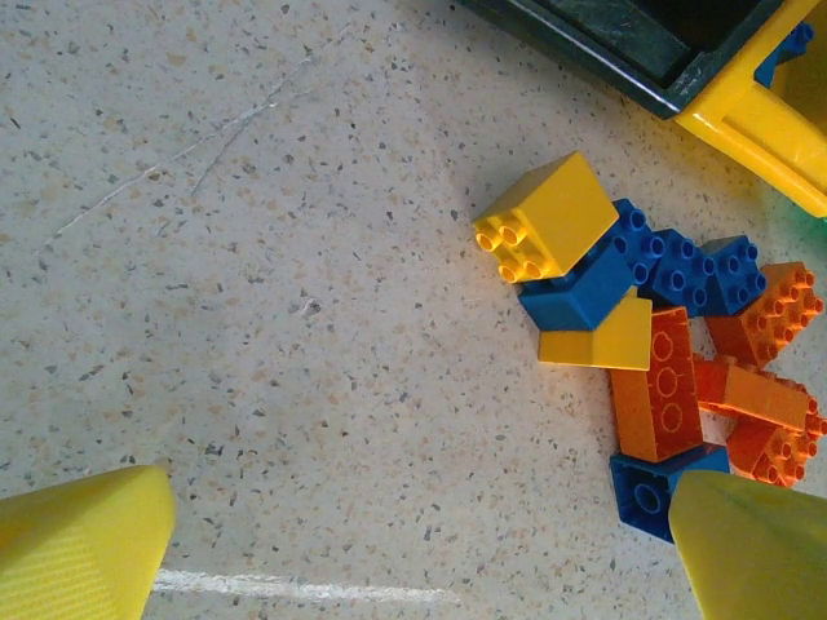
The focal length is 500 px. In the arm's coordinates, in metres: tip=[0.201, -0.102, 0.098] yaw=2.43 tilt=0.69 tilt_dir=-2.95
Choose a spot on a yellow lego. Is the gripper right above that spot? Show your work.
Yellow lego: at (540, 226)
Going straight down, the gripper lands at: (302, 421)
Error right in the image ≈ 0.077 m
Error up in the image ≈ 0.069 m
Image right, in the arm's axes = (cos(yaw), sin(yaw)) = (cos(2.43), sin(2.43)) = (-0.757, 0.653)
Image up, in the arm's axes = (-sin(yaw), cos(yaw)) = (-0.653, -0.757)
Move = error right × image right + error up × image up = 0.077 × (-0.757, 0.653) + 0.069 × (-0.653, -0.757) = (-0.103, -0.002) m
New position = tip + move = (0.201, -0.102) + (-0.103, -0.002) = (0.098, -0.104) m
Length of the move = √((-0.103)² + (-0.002)²) = 0.103 m
Lined up (within 0.02 m)? 0.103 ≥ 0.02, so no
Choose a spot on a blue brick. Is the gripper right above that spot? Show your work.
Blue brick: at (575, 302)
Going straight down, the gripper lands at: (302, 421)
Error right in the image ≈ 0.093 m
Error up in the image ≈ 0.042 m
Image right, in the arm's axes = (cos(yaw), sin(yaw)) = (cos(2.43), sin(2.43)) = (-0.757, 0.653)
Image up, in the arm's axes = (-sin(yaw), cos(yaw)) = (-0.653, -0.757)
Move = error right × image right + error up × image up = 0.093 × (-0.757, 0.653) + 0.042 × (-0.653, -0.757) = (-0.098, 0.029) m
New position = tip + move = (0.201, -0.102) + (-0.098, 0.029) = (0.103, -0.073) m
Length of the move = √((-0.098)² + 0.029²) = 0.102 m
Lined up (within 0.02 m)? 0.102 ≥ 0.02, so no
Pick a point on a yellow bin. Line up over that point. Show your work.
Yellow bin: at (770, 129)
Going straight down, the gripper lands at: (302, 421)
Error right in the image ≈ 0.197 m
Error up in the image ≈ 0.122 m
Image right, in the arm's axes = (cos(yaw), sin(yaw)) = (cos(2.43), sin(2.43)) = (-0.757, 0.653)
Image up, in the arm's axes = (-sin(yaw), cos(yaw)) = (-0.653, -0.757)
Move = error right × image right + error up × image up = 0.197 × (-0.757, 0.653) + 0.122 × (-0.653, -0.757) = (-0.229, 0.036) m
New position = tip + move = (0.201, -0.102) + (-0.229, 0.036) = (-0.028, -0.066) m
Length of the move = √((-0.229)² + 0.036²) = 0.232 m
Already lined up (within 0.02 m)? 0.232 ≥ 0.02, so no
